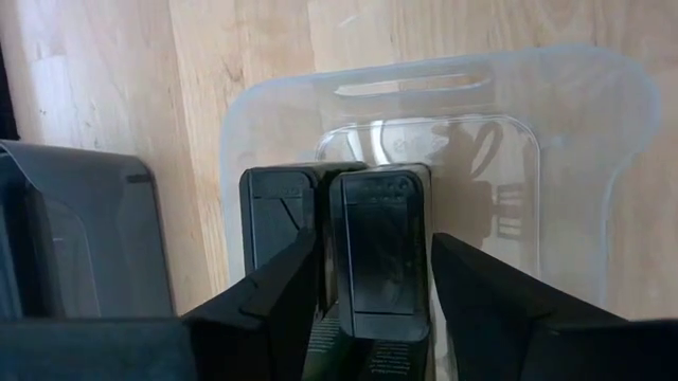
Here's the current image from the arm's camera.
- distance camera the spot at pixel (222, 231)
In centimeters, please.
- 22.7 cm
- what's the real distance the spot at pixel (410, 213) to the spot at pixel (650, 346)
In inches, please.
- 2.8 in
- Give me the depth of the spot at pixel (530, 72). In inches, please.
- 6.6 in
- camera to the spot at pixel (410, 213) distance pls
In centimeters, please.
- 10.5 cm
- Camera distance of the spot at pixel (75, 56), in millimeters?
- 245 mm
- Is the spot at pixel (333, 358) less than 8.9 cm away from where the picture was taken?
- No
